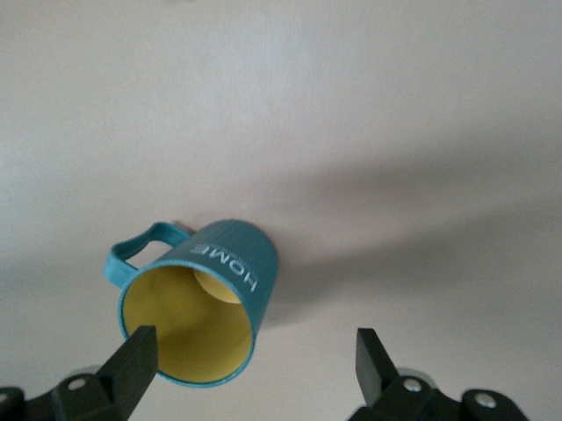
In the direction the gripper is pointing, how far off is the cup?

11.3 cm

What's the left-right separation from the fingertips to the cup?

left by 5.3 cm

